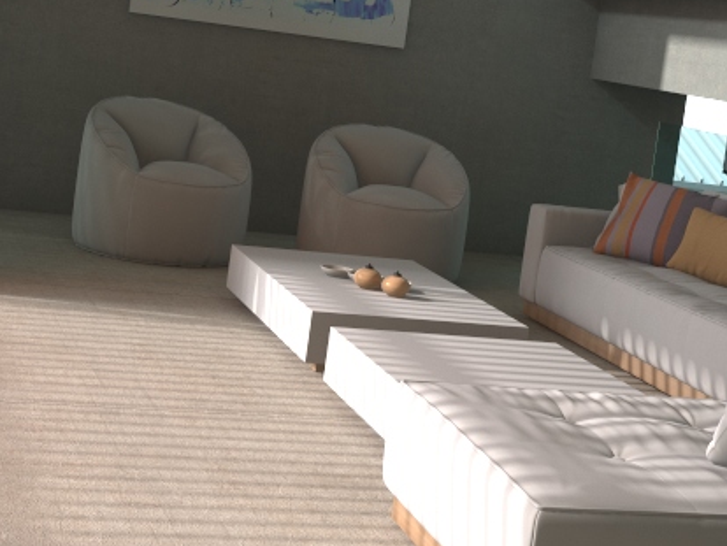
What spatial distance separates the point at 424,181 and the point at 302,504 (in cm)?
432

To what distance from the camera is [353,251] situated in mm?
8155

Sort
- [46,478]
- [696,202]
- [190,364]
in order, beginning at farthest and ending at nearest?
[696,202]
[190,364]
[46,478]

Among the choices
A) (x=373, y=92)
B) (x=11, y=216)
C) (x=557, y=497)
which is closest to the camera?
(x=557, y=497)

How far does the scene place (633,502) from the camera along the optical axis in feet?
11.6

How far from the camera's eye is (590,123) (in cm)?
1006

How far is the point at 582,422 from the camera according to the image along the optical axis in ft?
13.7

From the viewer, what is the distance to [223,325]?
6.67 meters

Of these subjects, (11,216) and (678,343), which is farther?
(11,216)

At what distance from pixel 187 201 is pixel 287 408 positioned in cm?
262

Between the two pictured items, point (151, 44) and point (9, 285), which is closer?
point (9, 285)

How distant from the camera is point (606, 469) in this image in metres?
3.71

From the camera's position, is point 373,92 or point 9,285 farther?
point 373,92

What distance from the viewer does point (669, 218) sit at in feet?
24.2

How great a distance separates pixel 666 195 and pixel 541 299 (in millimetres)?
784

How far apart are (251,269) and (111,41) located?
9.04 ft

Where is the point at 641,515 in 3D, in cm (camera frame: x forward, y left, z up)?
(351, -62, -53)

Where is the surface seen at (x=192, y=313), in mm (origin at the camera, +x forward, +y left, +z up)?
(6836, 746, -170)

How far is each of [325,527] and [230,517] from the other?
0.26 meters

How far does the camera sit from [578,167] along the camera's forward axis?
397 inches

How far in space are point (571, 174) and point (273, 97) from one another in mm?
2068

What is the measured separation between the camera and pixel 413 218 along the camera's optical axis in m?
8.14

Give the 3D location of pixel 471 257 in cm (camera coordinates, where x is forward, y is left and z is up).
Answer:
(973, -67, 10)
